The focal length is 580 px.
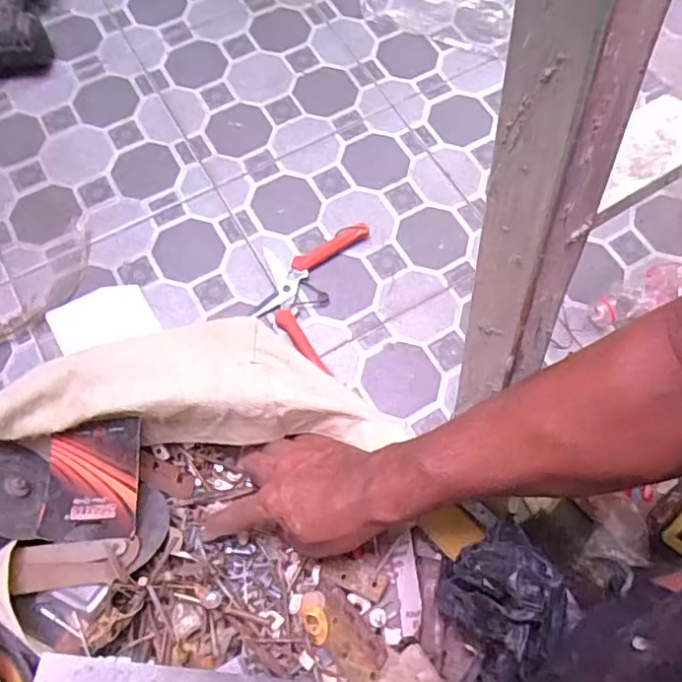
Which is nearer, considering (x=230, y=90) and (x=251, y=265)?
(x=251, y=265)

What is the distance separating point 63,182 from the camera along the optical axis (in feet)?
2.226

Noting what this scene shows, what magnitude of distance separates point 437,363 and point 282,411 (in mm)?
195

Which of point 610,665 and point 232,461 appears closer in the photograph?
point 610,665

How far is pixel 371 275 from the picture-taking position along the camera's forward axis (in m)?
0.643

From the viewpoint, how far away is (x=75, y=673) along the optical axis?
15.05 inches

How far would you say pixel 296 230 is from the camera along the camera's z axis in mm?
663

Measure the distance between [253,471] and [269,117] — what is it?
44.5 cm

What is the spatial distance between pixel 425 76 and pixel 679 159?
47.4 centimetres

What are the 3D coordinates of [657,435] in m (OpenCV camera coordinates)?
(0.187, 0.056, 0.340)

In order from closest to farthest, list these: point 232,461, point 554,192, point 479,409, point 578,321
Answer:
1. point 554,192
2. point 479,409
3. point 232,461
4. point 578,321

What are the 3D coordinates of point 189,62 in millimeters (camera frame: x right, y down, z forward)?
(-196, -360, 747)

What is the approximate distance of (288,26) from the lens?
2.518ft

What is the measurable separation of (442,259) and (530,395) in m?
0.305

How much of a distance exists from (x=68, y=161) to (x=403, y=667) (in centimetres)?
64.4

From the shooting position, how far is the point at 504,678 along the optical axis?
15.37 inches

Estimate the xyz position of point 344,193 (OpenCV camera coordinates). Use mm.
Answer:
(4, -174, 683)

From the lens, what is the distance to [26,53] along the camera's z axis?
70.3 centimetres

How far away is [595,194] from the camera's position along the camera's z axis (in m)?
0.311

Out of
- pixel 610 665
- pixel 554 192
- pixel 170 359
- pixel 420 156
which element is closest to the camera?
pixel 554 192

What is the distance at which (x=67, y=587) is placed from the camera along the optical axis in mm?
445

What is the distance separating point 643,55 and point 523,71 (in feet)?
0.161
